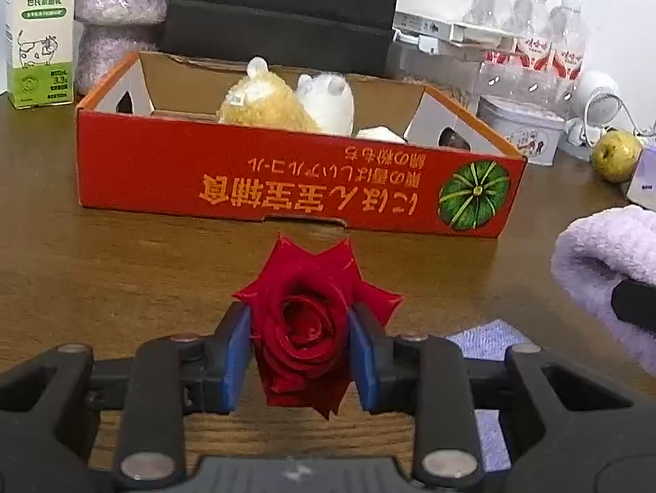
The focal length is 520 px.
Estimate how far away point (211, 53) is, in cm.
56.6
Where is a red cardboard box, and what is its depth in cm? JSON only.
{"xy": [151, 144], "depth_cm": 32.5}
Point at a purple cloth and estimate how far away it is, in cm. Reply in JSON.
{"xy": [615, 244], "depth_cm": 21.3}
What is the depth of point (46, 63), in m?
0.515
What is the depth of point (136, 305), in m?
0.260
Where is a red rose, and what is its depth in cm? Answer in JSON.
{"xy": [301, 296], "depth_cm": 15.4}
